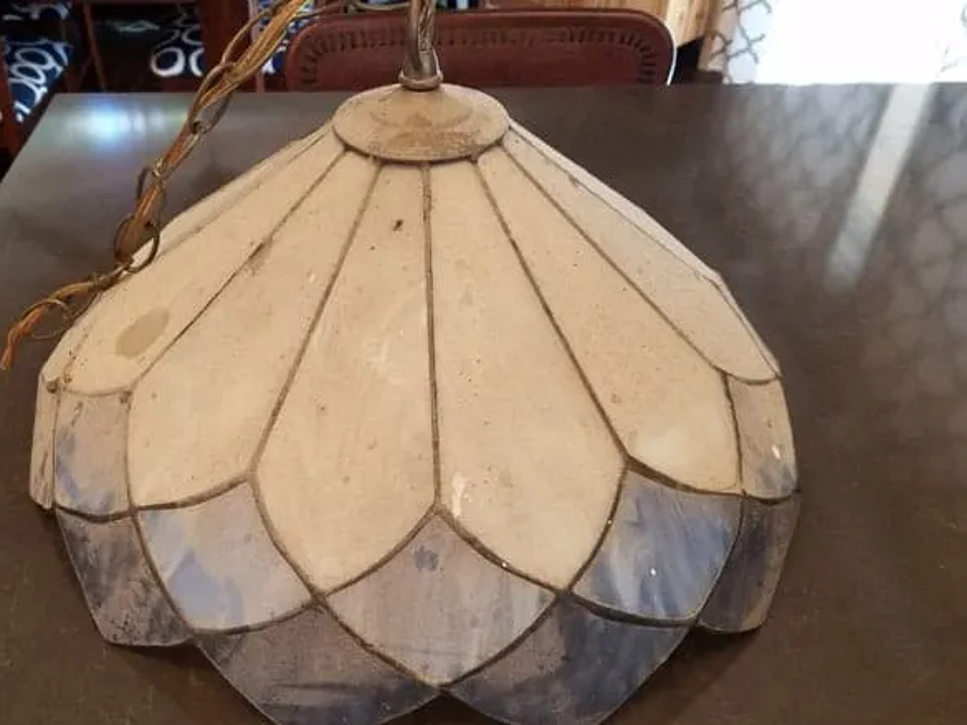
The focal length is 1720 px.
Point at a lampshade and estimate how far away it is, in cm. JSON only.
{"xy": [422, 430], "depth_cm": 105.8}
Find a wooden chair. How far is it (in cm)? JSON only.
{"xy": [488, 50], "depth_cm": 169.8}
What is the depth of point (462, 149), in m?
1.095
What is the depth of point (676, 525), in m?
1.080
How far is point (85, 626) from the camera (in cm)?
114.4
